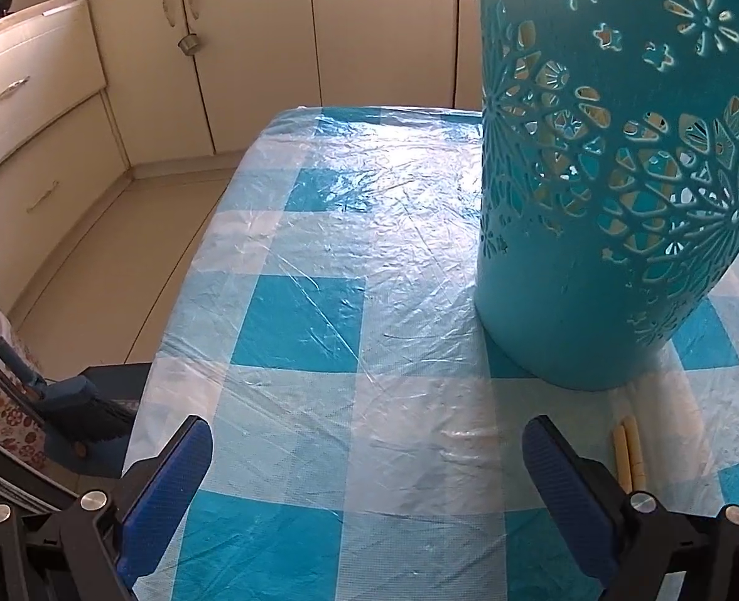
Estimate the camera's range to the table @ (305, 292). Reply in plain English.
The table @ (305, 292) has a depth from the camera of 18.7 cm.
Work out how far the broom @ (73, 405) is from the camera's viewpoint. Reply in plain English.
The camera sees the broom @ (73, 405) at a depth of 36.3 cm.
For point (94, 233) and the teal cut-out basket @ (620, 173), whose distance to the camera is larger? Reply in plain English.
Comparing the teal cut-out basket @ (620, 173) and point (94, 233), the more distant object is point (94, 233).
